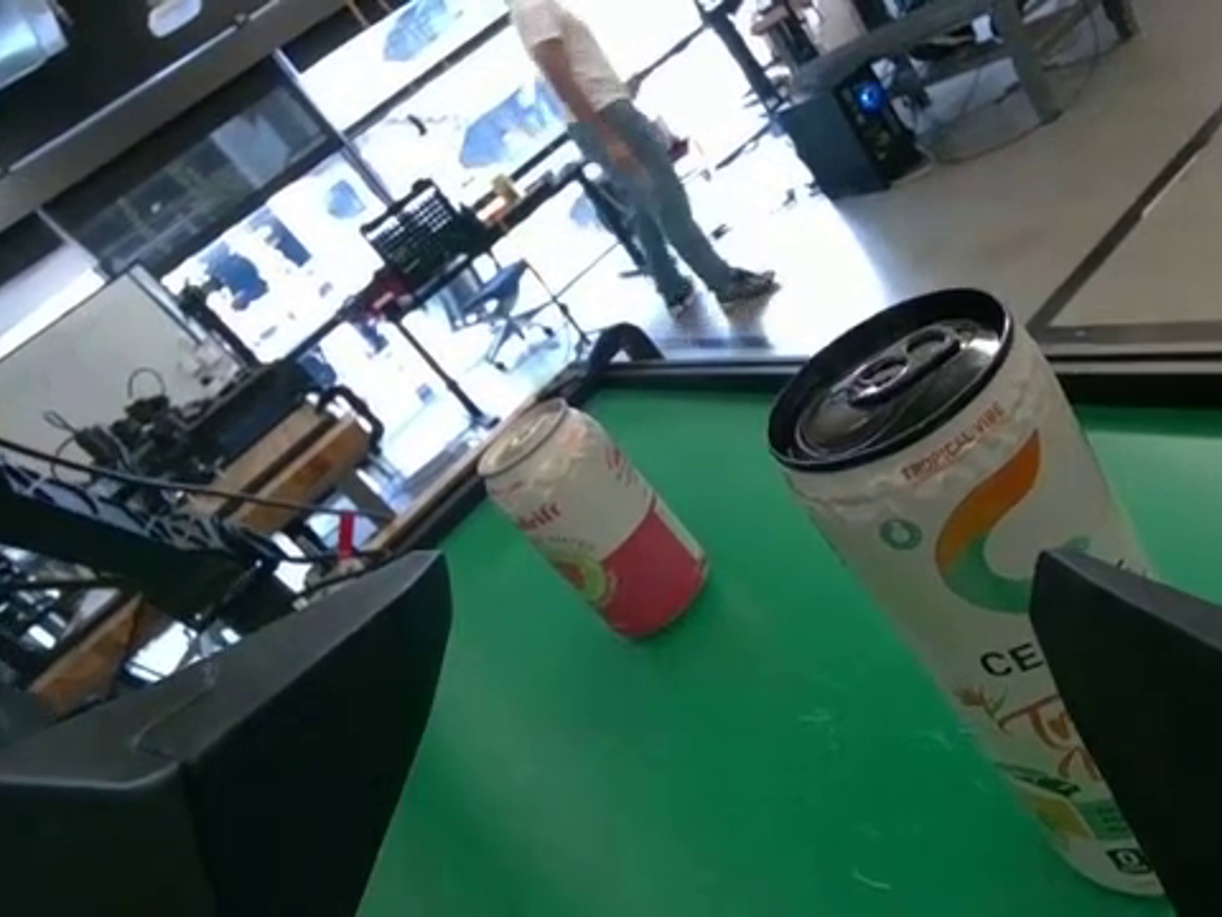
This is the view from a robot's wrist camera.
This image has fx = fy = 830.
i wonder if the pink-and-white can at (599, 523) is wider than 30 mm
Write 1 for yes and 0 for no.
1
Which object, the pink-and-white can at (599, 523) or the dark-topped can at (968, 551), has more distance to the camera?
the pink-and-white can
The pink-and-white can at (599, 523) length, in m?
0.137 m
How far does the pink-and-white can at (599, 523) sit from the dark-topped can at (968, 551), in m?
0.258 m
